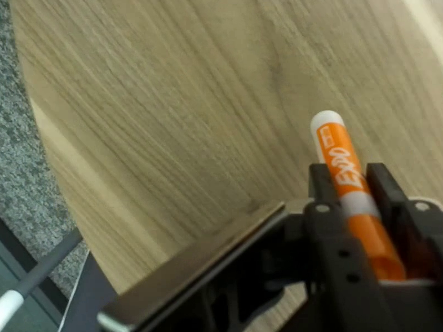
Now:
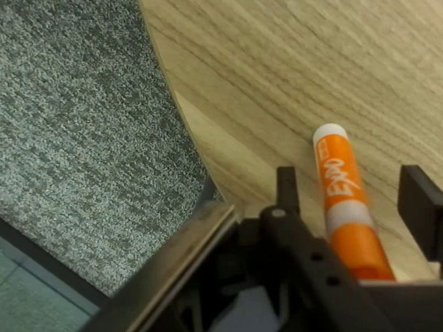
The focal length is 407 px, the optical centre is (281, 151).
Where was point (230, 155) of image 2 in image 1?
[62, 148]
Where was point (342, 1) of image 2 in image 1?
[143, 66]
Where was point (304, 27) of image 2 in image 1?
[117, 76]
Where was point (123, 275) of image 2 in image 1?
[53, 242]
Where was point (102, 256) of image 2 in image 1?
[40, 221]
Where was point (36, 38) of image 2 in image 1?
hidden
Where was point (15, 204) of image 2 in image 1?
out of view
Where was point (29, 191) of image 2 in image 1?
out of view
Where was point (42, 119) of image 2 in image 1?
[14, 84]
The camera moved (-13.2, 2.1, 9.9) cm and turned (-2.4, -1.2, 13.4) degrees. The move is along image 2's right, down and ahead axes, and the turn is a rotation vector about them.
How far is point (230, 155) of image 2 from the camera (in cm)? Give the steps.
Match in image 1: (62, 148)
Lens distortion: small
Corrected for the turn = (62, 148) rotated by (2.4, 1.2, -13.4) degrees = (76, 180)
Disparity in x = 76 - 230 = -154 px
Pixels from centre = 76 - 281 = -205 px
Depth = (focal length · move right - pixels from centre · move ahead) / disparity = (407 · (-13.2) - (-205) · 9.9) / (-154) = (-5372.4 - (-2029.5)) / (-154) = -3342.9 / (-154) = 21.7 cm
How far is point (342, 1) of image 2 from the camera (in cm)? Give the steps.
Match in image 1: (143, 66)
Lens distortion: small
Corrected for the turn = (143, 66) rotated by (2.4, 1.2, -13.4) degrees = (133, 82)
Disparity in x = 133 - 342 = -209 px
Pixels from centre = 133 - 281 = -148 px
Depth = (focal length · move right - pixels from centre · move ahead) / disparity = (407 · (-13.2) - (-148) · 9.9) / (-209) = (-5372.4 - (-1465.2)) / (-209) = -3907.2 / (-209) = 18.7 cm
